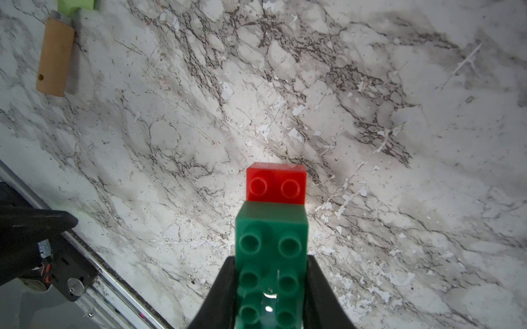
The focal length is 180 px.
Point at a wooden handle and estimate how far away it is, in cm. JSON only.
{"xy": [59, 33], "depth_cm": 21.3}
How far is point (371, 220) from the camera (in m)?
0.20
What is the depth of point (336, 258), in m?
0.22
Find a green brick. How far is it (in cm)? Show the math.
Location: (271, 225)
Edge pixels: (235, 264), (306, 264)
Apparent size = 306 - 235 = 71 px
Real size: about 3.0 cm
Depth = focal length * real size / apparent size = 180 * 3.0 / 71 = 7.6 cm
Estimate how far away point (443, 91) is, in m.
0.17
